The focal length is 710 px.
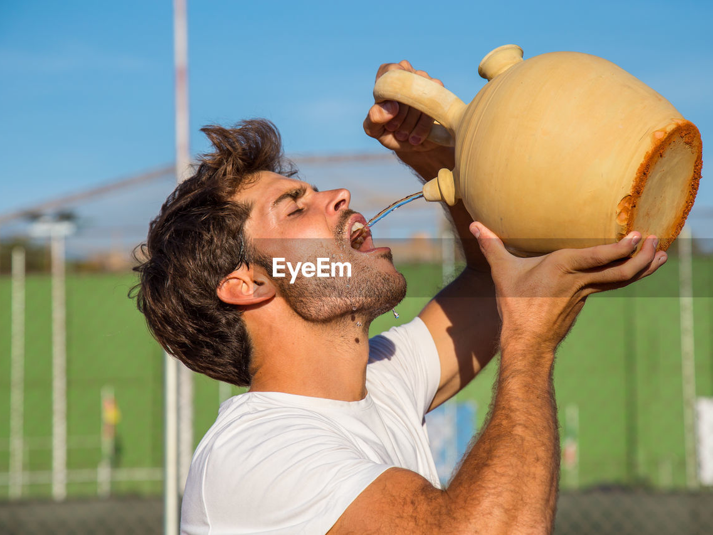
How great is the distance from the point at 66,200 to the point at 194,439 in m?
4.73

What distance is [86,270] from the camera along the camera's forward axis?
928 cm

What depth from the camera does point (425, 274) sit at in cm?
807

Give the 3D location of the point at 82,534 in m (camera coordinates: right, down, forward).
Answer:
(-1.45, 1.41, 3.82)

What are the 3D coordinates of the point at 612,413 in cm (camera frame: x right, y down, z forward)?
(287, 164, 792)

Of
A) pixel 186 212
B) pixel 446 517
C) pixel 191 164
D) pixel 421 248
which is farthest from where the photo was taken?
pixel 421 248

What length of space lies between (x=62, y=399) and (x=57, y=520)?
4.49 metres

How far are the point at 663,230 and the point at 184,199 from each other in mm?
1092

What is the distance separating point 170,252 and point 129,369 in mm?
7476

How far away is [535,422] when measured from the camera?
1143mm

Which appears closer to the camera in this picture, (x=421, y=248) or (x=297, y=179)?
(x=297, y=179)

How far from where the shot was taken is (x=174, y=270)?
1.68m

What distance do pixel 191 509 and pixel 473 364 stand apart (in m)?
0.92

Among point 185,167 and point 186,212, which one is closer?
point 186,212

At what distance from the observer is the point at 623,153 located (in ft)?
3.80

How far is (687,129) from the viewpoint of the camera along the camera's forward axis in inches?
46.8

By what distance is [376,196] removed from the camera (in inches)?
408

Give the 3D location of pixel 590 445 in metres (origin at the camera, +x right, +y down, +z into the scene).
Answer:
(2.59, 1.97, 7.82)

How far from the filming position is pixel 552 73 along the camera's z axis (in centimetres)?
124

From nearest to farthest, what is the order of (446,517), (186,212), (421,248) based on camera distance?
(446,517), (186,212), (421,248)

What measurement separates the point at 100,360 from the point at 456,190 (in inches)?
319

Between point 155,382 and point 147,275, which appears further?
point 155,382

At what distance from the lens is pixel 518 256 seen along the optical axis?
1.36m
